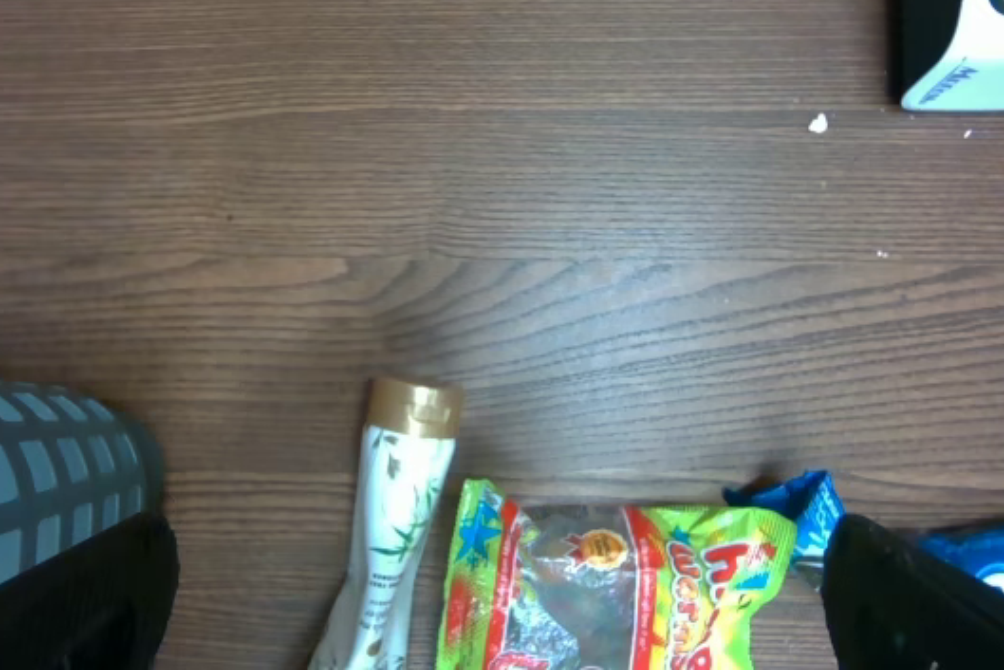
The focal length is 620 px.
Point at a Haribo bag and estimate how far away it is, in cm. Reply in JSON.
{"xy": [606, 587], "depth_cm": 30.6}
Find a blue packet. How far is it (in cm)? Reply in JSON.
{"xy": [997, 555], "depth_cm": 31.9}
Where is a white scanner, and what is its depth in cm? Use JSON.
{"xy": [997, 46], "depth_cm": 30.9}
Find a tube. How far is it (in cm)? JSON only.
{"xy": [410, 424], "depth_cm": 30.1}
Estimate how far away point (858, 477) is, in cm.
35.1
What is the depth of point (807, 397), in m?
0.354
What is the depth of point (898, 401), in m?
0.354
